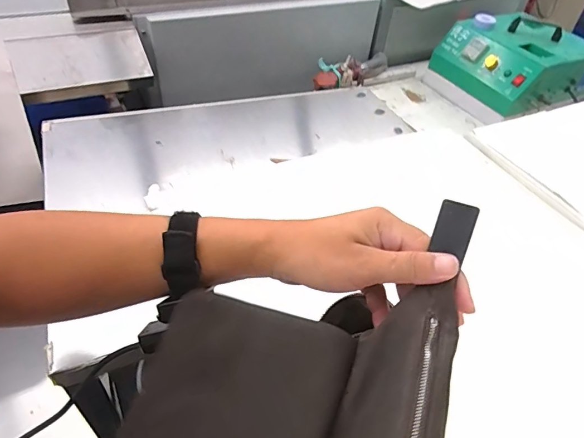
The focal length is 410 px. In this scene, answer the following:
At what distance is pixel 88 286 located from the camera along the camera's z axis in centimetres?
29.9

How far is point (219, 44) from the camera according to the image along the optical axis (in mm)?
1061

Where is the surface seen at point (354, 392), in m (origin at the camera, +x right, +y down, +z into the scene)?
(0.039, 0.107, 0.252)

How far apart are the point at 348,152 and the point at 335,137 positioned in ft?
0.370

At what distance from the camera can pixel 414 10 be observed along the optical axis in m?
1.214

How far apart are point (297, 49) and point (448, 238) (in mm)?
1019

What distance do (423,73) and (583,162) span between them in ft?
2.130

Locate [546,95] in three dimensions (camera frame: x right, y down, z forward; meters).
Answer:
(0.669, -0.324, 1.091)

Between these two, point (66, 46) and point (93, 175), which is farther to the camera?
point (66, 46)

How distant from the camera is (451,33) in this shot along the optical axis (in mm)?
1176

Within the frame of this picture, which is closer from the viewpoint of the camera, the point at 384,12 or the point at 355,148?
the point at 355,148

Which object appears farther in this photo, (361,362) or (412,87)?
(412,87)

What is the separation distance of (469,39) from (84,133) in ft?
3.371

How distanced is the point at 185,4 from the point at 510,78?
2.751 ft

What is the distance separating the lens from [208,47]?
3.475 ft

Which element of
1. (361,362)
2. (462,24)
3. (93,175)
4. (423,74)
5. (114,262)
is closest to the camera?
(361,362)

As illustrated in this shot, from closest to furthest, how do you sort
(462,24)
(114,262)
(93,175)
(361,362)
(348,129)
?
(361,362)
(114,262)
(93,175)
(348,129)
(462,24)

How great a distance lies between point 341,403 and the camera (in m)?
0.251

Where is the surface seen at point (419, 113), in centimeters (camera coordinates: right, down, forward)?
(35.4, -29.2, 115.0)

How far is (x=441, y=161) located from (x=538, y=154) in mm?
204

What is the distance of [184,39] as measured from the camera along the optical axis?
1021mm

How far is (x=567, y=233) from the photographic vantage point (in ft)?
2.106

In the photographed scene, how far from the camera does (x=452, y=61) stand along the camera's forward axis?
1.173 metres
